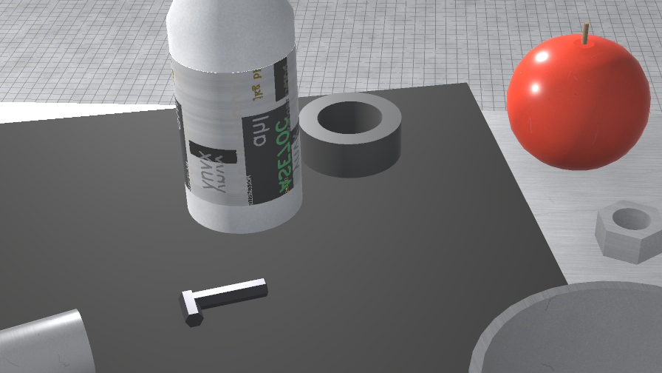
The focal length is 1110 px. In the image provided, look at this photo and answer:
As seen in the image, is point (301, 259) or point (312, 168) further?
point (312, 168)

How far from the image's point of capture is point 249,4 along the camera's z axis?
44.7 centimetres

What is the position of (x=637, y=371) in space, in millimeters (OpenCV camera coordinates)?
(83, 50, 301)

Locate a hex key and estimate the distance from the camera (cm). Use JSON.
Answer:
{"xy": [219, 298], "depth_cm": 45.3}

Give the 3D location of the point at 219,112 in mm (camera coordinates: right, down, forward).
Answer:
(-46, -31, 464)

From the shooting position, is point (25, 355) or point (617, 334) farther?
point (25, 355)

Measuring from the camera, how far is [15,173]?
21.45 inches

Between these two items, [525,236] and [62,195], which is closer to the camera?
[525,236]

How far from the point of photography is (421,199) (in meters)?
0.517

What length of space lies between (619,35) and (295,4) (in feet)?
2.705

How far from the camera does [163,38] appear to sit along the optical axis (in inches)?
108.30

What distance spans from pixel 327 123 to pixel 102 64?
2167 mm

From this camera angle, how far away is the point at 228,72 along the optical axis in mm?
454

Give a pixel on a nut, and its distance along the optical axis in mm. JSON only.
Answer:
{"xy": [629, 232], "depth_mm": 469}

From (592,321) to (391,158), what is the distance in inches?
9.91

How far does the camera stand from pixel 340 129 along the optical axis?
22.28 inches

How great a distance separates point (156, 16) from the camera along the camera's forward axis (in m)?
2.860

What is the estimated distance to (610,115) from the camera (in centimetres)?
49.7

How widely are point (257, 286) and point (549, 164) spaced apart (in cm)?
15.9
